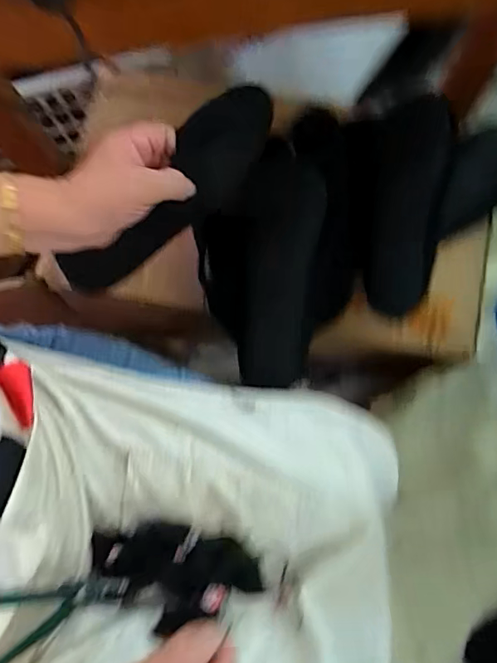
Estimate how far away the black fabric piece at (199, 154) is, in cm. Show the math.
Endpoints: (269, 95), (80, 292)
Actual size ≈ 25.4 cm
Apparent size = √((269 - 80)² + (292 - 95)²) = 273 px
Focal length ≈ 480 px
Distance = focal length · actual size / apparent size = 480 · 25.4 / 273 = 44.7 cm
